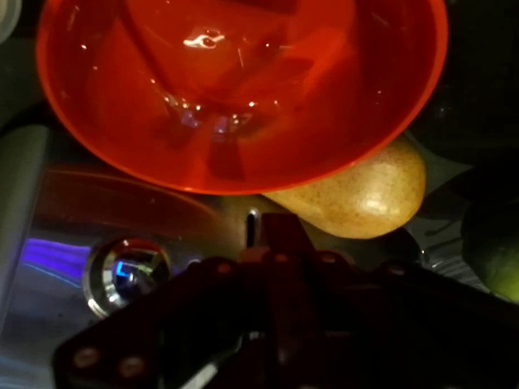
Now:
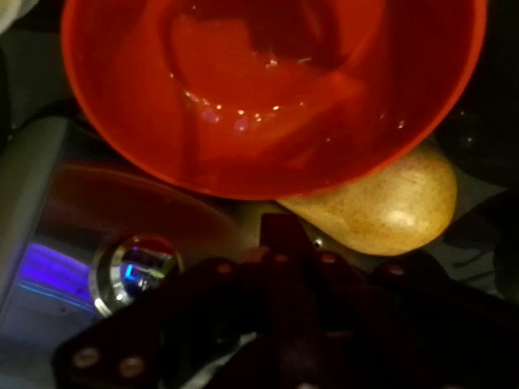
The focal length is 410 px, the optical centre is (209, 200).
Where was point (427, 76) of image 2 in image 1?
[395, 83]
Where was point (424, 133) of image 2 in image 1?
[394, 133]
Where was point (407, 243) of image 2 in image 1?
[380, 229]
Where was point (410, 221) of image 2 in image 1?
[382, 210]
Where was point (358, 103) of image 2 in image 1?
[332, 103]
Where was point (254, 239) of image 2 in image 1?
[237, 231]
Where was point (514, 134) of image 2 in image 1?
[479, 120]
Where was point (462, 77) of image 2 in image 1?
[427, 89]
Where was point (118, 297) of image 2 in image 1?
[111, 299]
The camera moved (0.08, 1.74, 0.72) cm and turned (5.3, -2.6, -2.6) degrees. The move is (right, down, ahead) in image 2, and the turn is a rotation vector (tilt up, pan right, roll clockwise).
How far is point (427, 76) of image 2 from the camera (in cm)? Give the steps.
Match in image 1: (395, 83)
Lens distortion: small
With the camera's turn undone = (395, 83) rotated by (-5.3, 2.6, 2.6) degrees = (418, 130)
Disparity in y = 130 - 76 = 54 px
Pixels from centre = 130 - 200 = -70 px
Depth = (focal length * move down - pixels from centre * move ahead) / disparity = (410 * 1.74 - (-70) * 0.72) / 54 = (713.4 - (-50.4)) / 54 = 763.8 / 54 = 14.1 cm
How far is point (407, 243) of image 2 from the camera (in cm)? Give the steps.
Match in image 1: (380, 229)
Lens distortion: small
With the camera's turn undone = (380, 229) rotated by (-5.3, 2.6, 2.6) degrees = (402, 277)
Disparity in y = 277 - 243 = 34 px
Pixels from centre = 277 - 200 = 77 px
Depth = (focal length * move down - pixels from centre * move ahead) / disparity = (410 * 1.74 - 77 * 0.72) / 34 = (713.4 - 55.44) / 34 = 657.96 / 34 = 19.4 cm
